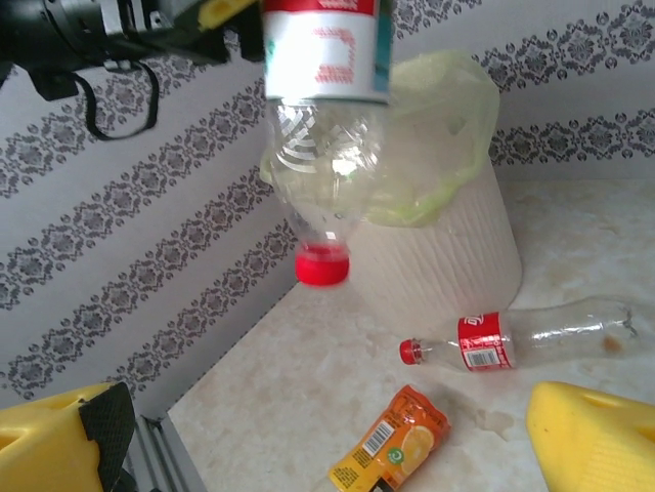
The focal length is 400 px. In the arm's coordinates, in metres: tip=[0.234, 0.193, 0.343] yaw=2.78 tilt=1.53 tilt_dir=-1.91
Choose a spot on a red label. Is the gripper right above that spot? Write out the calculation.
Red label: at (478, 332)
Spot straight below the gripper: below the picture
Error right in the picture ~ 0.040 m
Error up in the picture ~ 0.274 m
Picture right, in the arm's axes = (cos(yaw), sin(yaw)) = (cos(2.78), sin(2.78)) = (-0.935, 0.354)
Picture up, in the arm's axes = (-sin(yaw), cos(yaw)) = (-0.354, -0.935)
Move = error right * picture right + error up * picture up = 0.040 * (-0.935, 0.354) + 0.274 * (-0.354, -0.935) = (-0.134, -0.242) m
Goal = tip + move = (0.234, 0.193) + (-0.134, -0.242) = (0.100, -0.049) m
Distance to move = sqrt((-0.134)**2 + (-0.242)**2) = 0.277 m
Lined up (within 0.02 m)? 0.277 >= 0.02, so no
